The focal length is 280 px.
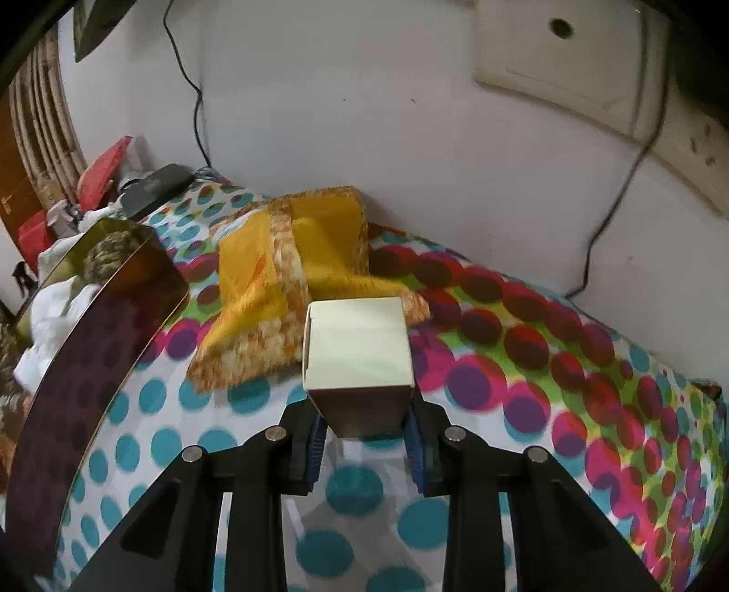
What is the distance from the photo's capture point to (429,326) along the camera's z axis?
152mm

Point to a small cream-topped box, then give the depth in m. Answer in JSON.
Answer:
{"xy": [358, 360], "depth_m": 0.073}

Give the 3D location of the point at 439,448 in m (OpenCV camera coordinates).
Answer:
(0.022, 0.041, 0.073)

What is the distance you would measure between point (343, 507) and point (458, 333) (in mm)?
106

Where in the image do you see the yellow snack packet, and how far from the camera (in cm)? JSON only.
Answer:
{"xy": [296, 278], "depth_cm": 11.1}

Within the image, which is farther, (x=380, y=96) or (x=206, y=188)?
(x=206, y=188)

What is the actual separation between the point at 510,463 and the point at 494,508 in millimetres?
23

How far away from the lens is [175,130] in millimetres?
272

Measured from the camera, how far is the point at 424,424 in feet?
0.272

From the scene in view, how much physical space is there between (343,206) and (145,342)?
0.165 metres

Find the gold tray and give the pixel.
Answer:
[114, 319]

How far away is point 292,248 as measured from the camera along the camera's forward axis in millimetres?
113

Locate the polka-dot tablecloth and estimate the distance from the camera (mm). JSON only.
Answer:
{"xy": [524, 364], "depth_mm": 132}

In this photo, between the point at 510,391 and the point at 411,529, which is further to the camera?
the point at 510,391

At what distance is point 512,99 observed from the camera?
0.097 meters

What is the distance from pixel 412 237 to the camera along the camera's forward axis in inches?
7.96

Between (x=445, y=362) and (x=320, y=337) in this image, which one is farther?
(x=445, y=362)

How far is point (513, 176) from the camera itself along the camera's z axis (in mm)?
129

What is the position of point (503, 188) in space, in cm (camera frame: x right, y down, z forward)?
(8.1, -7.1, 13.8)

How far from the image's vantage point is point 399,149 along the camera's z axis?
15.8 cm

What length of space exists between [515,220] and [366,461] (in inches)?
6.14
